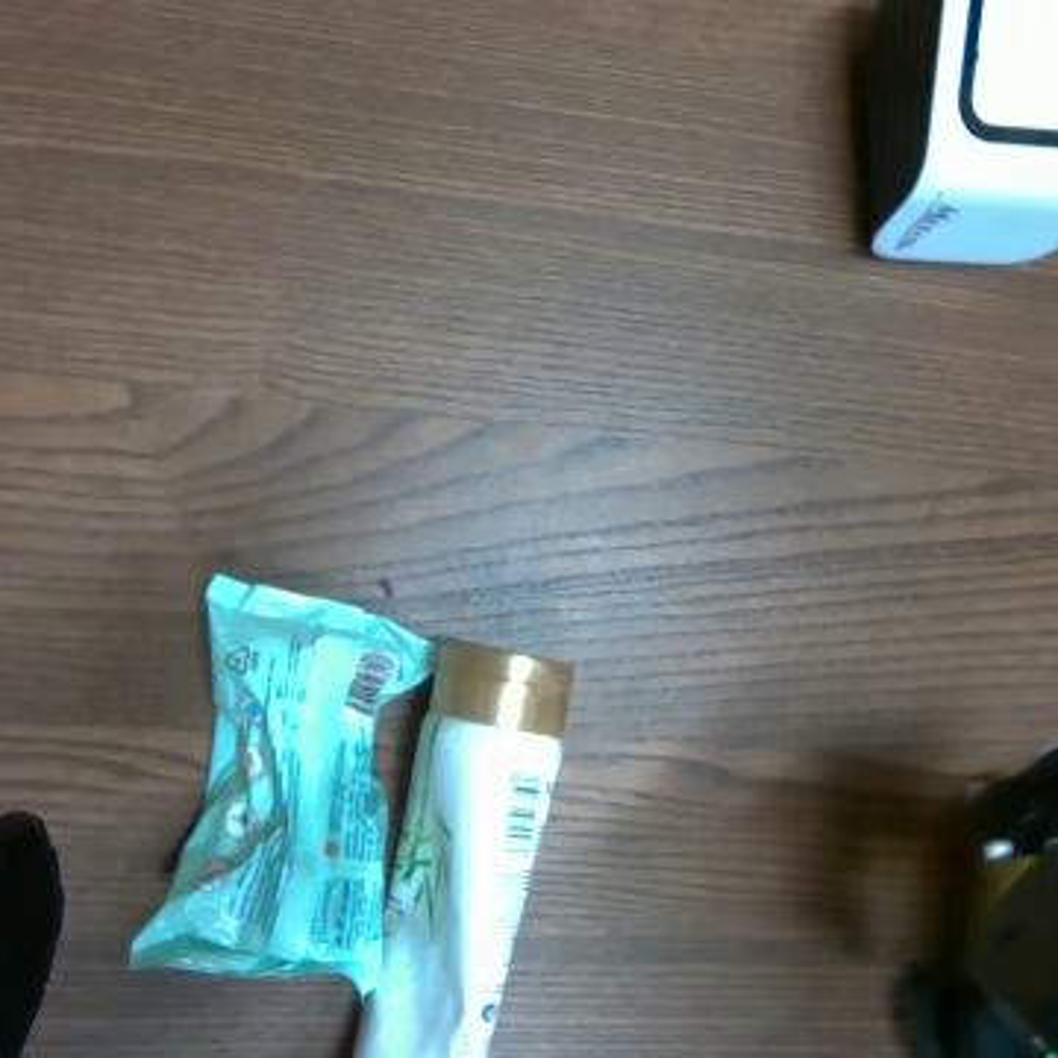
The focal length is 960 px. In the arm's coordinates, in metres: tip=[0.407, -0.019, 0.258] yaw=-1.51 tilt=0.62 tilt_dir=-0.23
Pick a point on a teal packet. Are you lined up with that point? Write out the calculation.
Teal packet: at (268, 912)
Spot straight below the gripper: (393, 719)
Gap right in the image ~ -0.039 m
Gap up in the image ~ -0.060 m
Image right, in the arm's axes = (cos(yaw), sin(yaw)) = (cos(-1.51), sin(-1.51)) = (0.061, -0.998)
Image up, in the arm's axes = (-sin(yaw), cos(yaw)) = (0.998, 0.061)
Move = gap right * image right + gap up * image up = -0.039 * (0.061, -0.998) + (-0.060) * (0.998, 0.061) = (-0.062, 0.035) m
Target = tip + move = (0.407, -0.019) + (-0.062, 0.035) = (0.345, 0.016) m
Distance to move = sqrt((-0.062)**2 + 0.035**2) = 0.071 m
Lined up (within 0.02 m)? 0.071 >= 0.02, so no
